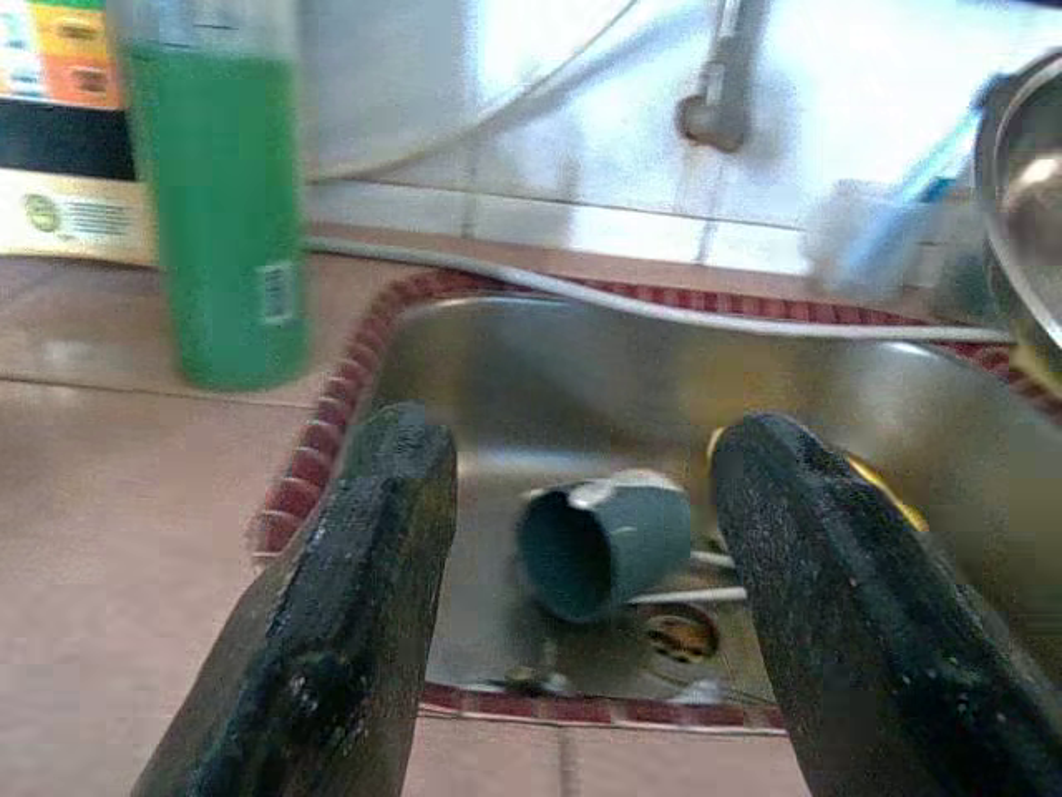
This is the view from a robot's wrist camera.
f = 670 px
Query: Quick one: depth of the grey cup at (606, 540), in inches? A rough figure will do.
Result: 15 in.
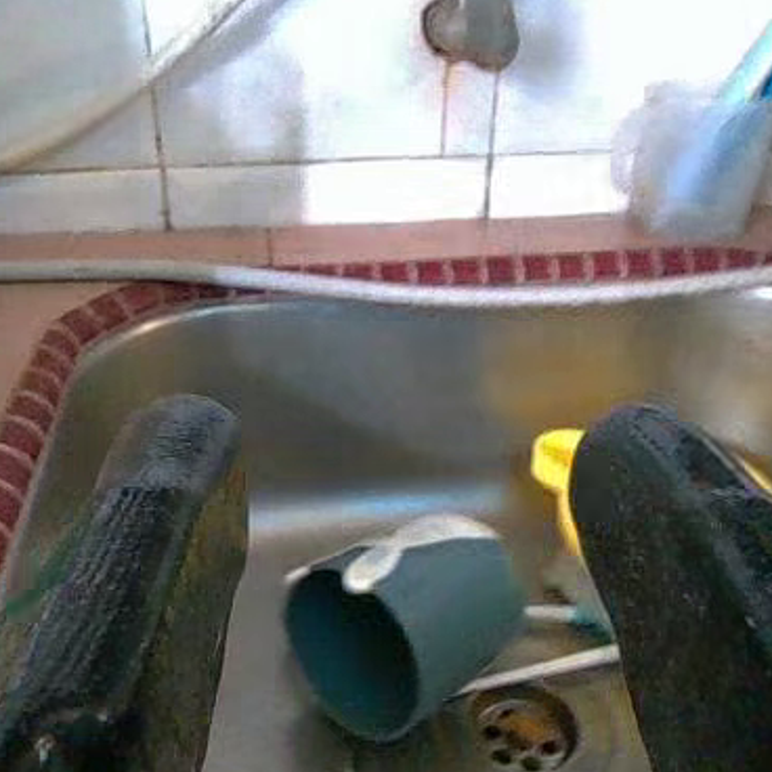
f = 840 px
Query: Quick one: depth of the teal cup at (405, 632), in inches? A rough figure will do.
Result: 14 in.
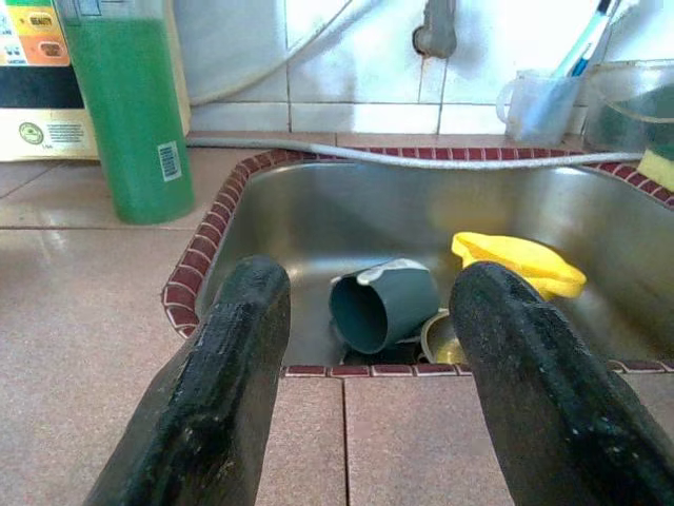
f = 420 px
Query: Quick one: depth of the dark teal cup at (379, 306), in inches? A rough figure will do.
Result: 16 in.
